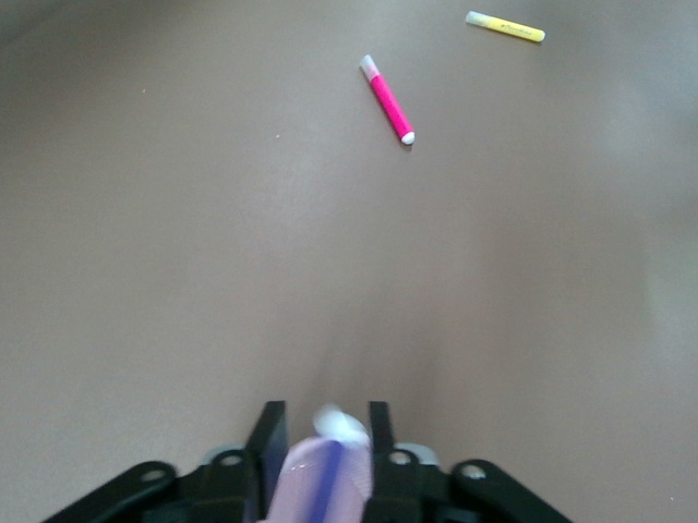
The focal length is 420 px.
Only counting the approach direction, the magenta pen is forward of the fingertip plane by 288 millimeters.
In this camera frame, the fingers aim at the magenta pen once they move up.
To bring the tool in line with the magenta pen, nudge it right.
